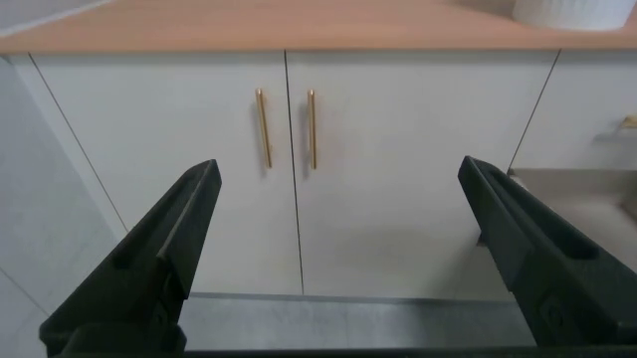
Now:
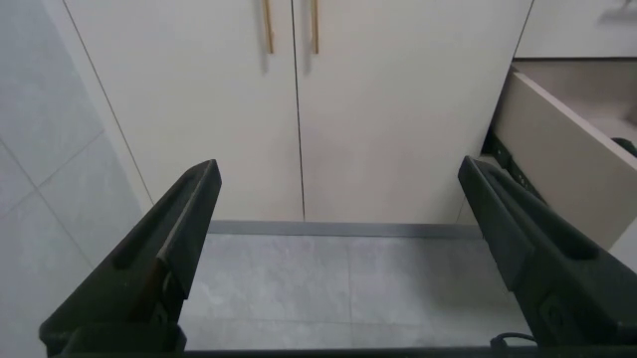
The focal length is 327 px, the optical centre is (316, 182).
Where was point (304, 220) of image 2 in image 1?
[302, 293]
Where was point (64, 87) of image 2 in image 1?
[65, 193]
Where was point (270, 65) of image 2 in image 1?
[267, 173]
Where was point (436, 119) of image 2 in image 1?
[433, 217]
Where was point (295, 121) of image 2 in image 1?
[293, 216]
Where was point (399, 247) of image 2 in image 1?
[398, 317]
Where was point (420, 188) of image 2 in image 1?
[417, 270]
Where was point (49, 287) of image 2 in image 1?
out of view
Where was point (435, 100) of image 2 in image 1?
[432, 202]
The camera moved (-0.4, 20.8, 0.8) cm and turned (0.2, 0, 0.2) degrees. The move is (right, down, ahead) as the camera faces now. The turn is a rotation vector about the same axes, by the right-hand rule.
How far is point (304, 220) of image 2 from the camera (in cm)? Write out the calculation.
Match in image 1: (302, 293)
Lens distortion: small
Without the rotation = (302, 293) rotated by (-0.2, 0, -0.2) degrees = (302, 294)
Shift in y = 294 - 220 = 74 px
Pixels from centre = 294 - 182 = 112 px
Depth = (focal length * move down - pixels from centre * move ahead) / shift = (327 * 20.8 - 112 * 0.8) / 74 = (6801.6 - 89.6) / 74 = 6712 / 74 = 90.7 cm
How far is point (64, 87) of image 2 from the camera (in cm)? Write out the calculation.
Match in image 1: (65, 193)
Lens distortion: small
Without the rotation = (65, 193) rotated by (-0.2, 0, -0.2) degrees = (65, 195)
Shift in y = 195 - 87 = 108 px
Pixels from centre = 195 - 182 = 13 px
Depth = (focal length * move down - pixels from centre * move ahead) / shift = (327 * 20.8 - 13 * 0.8) / 108 = (6801.6 - 10.4) / 108 = 6791.2 / 108 = 62.9 cm
